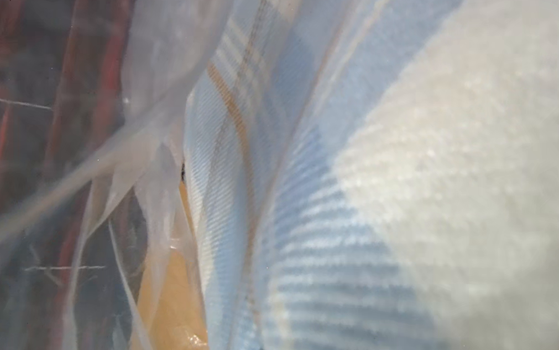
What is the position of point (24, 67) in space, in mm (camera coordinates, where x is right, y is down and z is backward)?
(-372, -146, -524)

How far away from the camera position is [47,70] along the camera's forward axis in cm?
53.9

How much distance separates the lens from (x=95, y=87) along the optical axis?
57.6 cm

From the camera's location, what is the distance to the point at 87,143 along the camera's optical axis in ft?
1.929

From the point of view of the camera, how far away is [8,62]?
0.513 metres

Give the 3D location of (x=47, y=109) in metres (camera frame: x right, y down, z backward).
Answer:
(-0.350, -0.093, -0.551)

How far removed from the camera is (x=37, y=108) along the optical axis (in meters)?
0.543

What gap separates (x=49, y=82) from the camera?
21.41 inches

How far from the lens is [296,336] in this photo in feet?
0.267

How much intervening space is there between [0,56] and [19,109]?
72 mm

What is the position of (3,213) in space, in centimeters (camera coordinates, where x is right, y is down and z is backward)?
(-40.7, 5.1, -55.1)

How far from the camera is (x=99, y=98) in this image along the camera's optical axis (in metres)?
0.582

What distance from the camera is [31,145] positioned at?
0.551m
